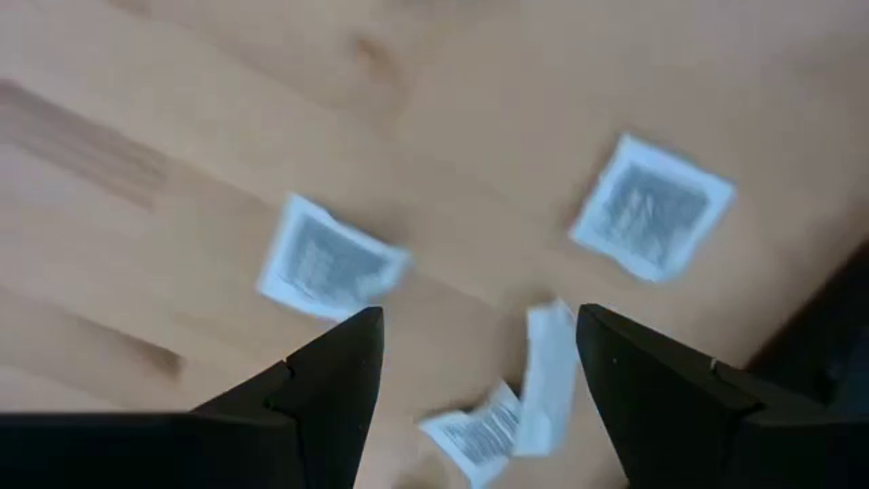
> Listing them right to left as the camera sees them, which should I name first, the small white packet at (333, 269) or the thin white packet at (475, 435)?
the thin white packet
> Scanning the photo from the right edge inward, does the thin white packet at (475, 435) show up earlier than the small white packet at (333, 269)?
yes
